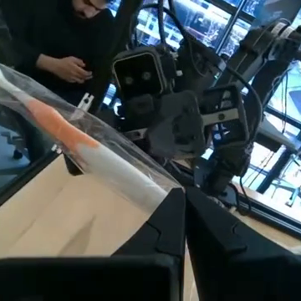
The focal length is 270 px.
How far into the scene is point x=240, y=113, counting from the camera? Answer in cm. 25.4 cm.
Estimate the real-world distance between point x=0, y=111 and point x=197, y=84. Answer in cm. 122.9 cm.
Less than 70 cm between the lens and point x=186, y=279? Yes.
